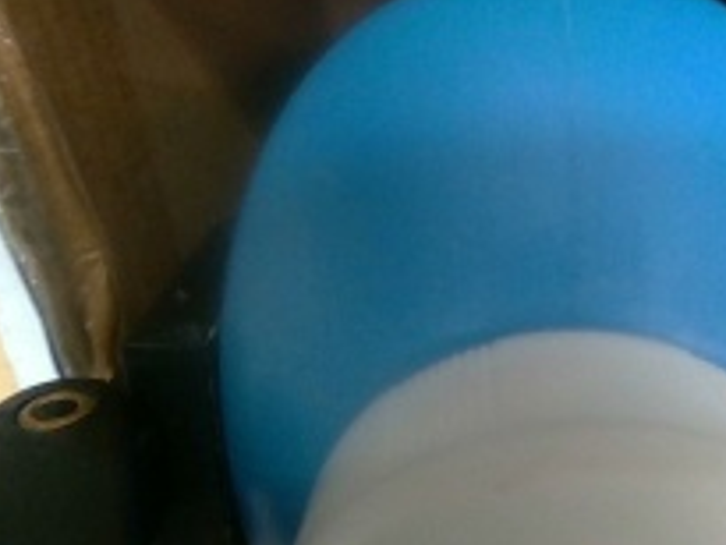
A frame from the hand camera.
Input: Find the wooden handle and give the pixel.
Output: I can't tell, because I don't see any wooden handle.
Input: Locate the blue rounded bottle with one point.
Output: (561, 217)
